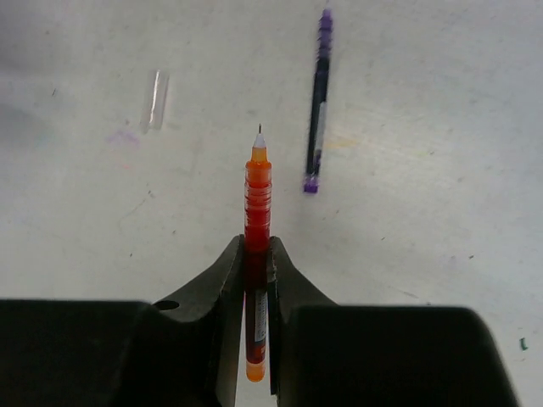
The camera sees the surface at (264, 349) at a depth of 15.1 cm.
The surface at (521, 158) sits 19.9 cm from the camera.
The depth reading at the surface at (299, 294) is 8.5 cm.
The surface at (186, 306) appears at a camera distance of 7.3 cm.
